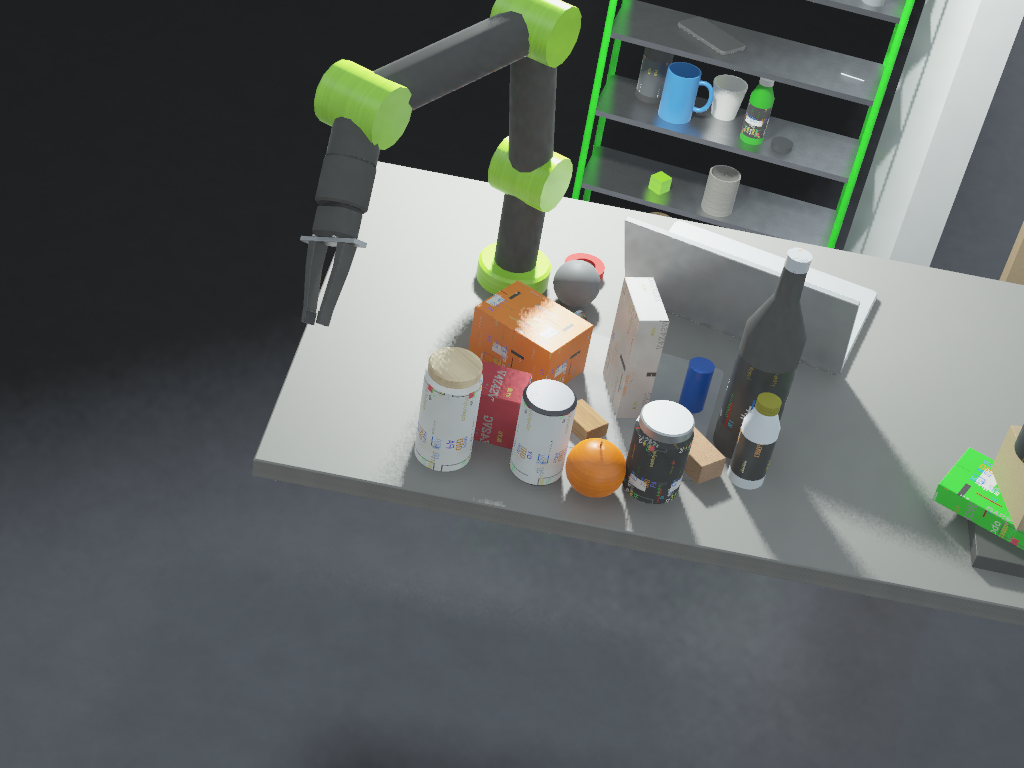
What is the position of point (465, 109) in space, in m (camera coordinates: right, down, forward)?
(-0.119, -0.705, 4.074)

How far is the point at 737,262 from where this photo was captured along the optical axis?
2056mm

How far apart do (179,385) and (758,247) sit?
1253mm

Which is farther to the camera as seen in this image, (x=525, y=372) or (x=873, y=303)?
(x=873, y=303)

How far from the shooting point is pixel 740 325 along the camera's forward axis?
220.3 cm

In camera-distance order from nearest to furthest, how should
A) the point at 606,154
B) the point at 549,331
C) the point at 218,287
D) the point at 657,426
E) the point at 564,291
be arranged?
the point at 657,426 → the point at 549,331 → the point at 564,291 → the point at 218,287 → the point at 606,154

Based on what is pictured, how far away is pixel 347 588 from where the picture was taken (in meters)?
2.764

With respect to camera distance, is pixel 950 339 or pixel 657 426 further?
pixel 950 339

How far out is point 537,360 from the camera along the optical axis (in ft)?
6.714

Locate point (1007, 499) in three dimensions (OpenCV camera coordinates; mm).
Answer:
(612, 143, 1961)

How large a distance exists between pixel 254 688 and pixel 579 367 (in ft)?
2.803

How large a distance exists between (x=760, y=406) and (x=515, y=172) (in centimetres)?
47.1

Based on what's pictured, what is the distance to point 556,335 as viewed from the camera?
80.86 inches

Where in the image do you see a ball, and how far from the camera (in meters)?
(576, 283), 2.195 meters

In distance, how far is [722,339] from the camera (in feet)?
7.320

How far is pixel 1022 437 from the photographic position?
1.905 metres

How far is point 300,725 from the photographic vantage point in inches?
99.50

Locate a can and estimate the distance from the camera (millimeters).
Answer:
[543,432], 1888 millimeters

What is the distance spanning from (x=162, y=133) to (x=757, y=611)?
6.155 feet
